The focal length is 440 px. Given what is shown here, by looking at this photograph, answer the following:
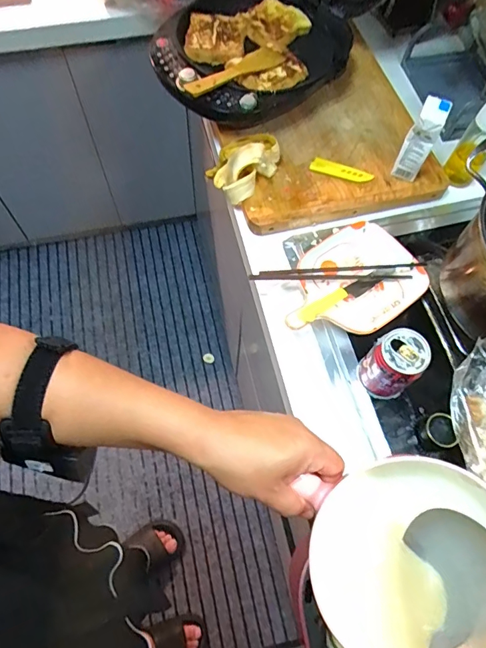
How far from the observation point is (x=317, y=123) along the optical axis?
805mm

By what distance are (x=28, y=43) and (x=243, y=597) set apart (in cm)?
141.8

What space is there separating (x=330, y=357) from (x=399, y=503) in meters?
0.30

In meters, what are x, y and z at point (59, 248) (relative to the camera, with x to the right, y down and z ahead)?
(-0.665, -0.274, 1.598)

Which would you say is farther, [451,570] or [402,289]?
[402,289]

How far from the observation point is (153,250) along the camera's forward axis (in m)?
1.64

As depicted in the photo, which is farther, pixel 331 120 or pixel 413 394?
pixel 331 120

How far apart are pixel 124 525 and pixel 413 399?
3.199 ft

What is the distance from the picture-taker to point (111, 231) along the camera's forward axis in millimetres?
1650

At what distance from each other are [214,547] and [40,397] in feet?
3.51

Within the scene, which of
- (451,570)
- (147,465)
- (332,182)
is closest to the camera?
(451,570)

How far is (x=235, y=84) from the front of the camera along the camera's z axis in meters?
0.72

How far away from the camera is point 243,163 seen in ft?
2.29

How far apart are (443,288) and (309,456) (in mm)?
401

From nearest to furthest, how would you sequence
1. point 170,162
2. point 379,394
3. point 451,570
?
1. point 451,570
2. point 379,394
3. point 170,162

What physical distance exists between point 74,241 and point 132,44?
0.76 m

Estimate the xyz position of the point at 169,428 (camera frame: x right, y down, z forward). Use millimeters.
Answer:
(-52, 74, 309)

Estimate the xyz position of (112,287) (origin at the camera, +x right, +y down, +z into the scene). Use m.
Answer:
(-0.464, -0.129, 1.573)

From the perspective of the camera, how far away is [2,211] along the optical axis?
148.5 cm

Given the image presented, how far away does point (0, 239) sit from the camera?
1568mm

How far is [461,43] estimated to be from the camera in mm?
959

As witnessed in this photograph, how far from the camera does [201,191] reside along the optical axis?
159.3cm
